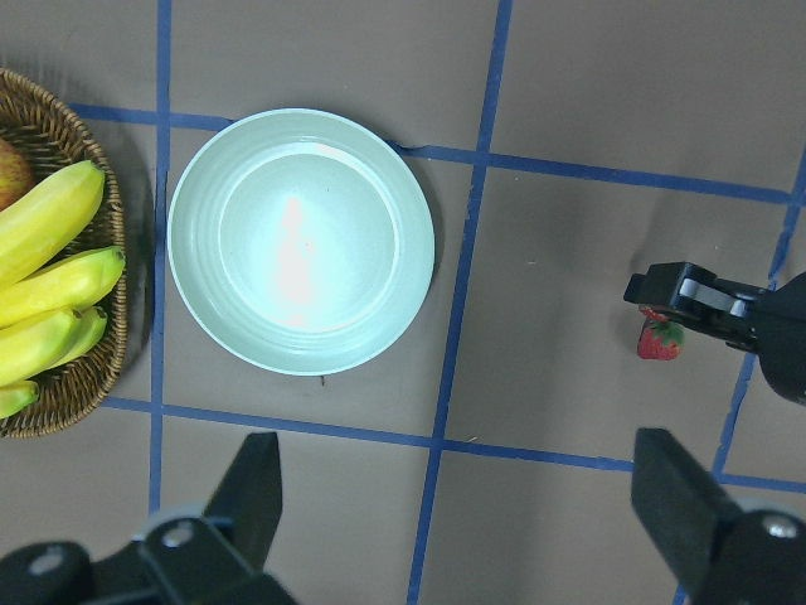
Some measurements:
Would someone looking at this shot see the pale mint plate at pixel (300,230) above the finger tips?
Yes.

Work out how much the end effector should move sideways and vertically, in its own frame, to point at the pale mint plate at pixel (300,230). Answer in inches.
Shift 4.1 inches to the left and 1.2 inches up.

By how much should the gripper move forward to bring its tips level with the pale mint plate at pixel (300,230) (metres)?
Around 0.298 metres forward.

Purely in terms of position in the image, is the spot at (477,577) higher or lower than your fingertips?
In the image, the spot at (477,577) appears lower than the fingertips.

